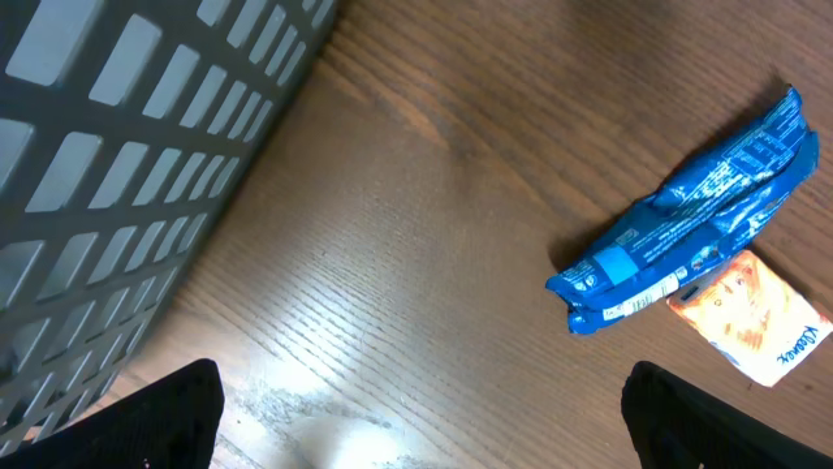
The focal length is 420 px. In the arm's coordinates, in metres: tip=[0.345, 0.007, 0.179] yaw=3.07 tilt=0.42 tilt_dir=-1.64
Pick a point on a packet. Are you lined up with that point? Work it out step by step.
Packet: pixel (756, 319)
Going straight down, the gripper lands at: (418, 274)
Gap right in the image ≈ 0.201 m
Gap up in the image ≈ -0.020 m
Image right, in the arm's axes = (cos(yaw), sin(yaw)) = (cos(3.07), sin(3.07)) = (-0.997, 0.072)
Image up, in the arm's axes = (-sin(yaw), cos(yaw)) = (-0.072, -0.997)
Move = gap right * image right + gap up * image up = 0.201 * (-0.997, 0.072) + (-0.020) * (-0.072, -0.997) = (-0.199, 0.034) m
Target = tip + move = (0.345, 0.007) + (-0.199, 0.034) = (0.146, 0.041) m
Length of the move = sqrt((-0.199)^2 + 0.034^2) = 0.202 m
Lined up (within 0.02 m)? 0.202 >= 0.02, so no
